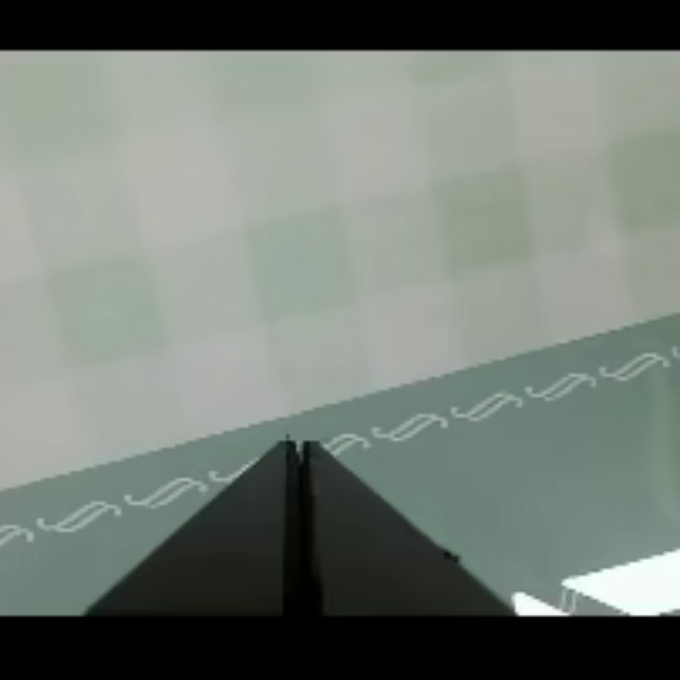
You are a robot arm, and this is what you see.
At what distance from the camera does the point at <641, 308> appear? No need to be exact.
Approximately 14 inches
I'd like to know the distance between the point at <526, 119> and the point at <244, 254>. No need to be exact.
Approximately 5 inches
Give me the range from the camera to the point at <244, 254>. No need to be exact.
Approximately 12 inches
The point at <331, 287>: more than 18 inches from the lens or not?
No
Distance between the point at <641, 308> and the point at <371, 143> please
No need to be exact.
Approximately 5 inches
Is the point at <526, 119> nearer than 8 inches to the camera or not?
No
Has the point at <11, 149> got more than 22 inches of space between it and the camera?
No
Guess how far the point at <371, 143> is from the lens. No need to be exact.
Approximately 12 inches
